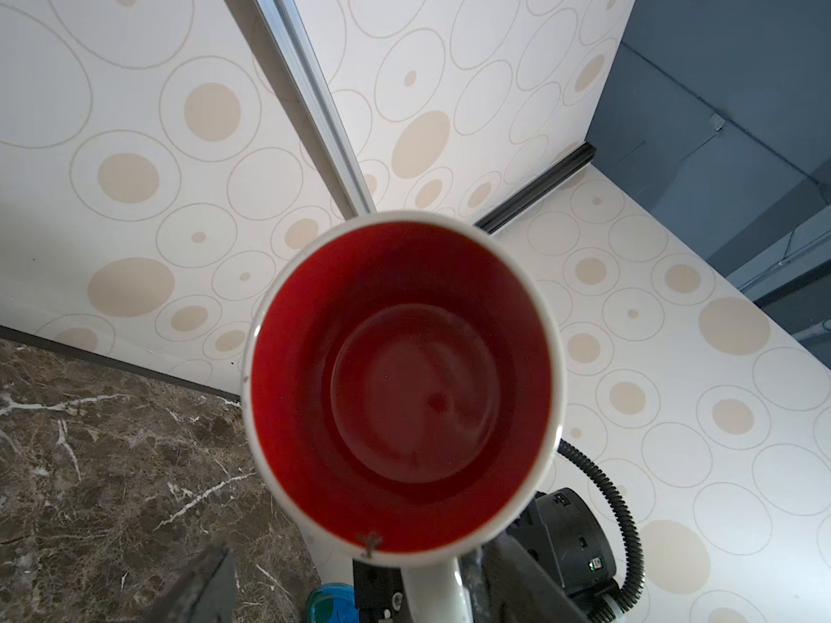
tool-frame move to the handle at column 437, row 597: Right 22mm / down 16mm / forward 1mm
